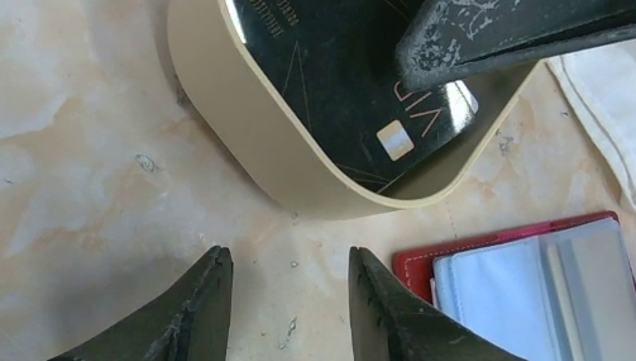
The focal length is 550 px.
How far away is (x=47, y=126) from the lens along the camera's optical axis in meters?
0.143

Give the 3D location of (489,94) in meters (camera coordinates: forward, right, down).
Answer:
(0.194, 0.060, -0.030)

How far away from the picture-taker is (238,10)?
162 mm

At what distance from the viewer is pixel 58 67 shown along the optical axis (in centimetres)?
14.8

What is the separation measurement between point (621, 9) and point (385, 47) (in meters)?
0.066

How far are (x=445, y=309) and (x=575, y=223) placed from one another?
106mm

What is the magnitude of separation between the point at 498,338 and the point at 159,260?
0.445 feet

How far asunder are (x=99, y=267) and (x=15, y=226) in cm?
2.3

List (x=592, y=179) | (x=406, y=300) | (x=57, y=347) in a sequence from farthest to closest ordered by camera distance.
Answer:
(x=592, y=179) > (x=57, y=347) > (x=406, y=300)

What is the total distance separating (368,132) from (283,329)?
0.222 ft

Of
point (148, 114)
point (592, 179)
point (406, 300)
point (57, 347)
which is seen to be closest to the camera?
point (406, 300)

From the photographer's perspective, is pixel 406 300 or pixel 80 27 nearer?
pixel 406 300

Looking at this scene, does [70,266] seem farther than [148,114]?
No

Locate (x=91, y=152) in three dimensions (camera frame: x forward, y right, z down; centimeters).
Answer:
(14.8, -6.3, -0.8)

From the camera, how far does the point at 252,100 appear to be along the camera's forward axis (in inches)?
5.48

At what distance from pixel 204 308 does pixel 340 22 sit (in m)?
0.106

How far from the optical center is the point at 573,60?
11.56 inches

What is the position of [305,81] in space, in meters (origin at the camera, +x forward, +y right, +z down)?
(0.168, -0.004, -0.030)

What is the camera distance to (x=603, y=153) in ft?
0.949

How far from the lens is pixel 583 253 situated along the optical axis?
10.16 inches

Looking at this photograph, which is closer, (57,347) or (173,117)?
(57,347)

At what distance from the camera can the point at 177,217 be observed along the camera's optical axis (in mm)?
159

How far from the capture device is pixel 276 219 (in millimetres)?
178
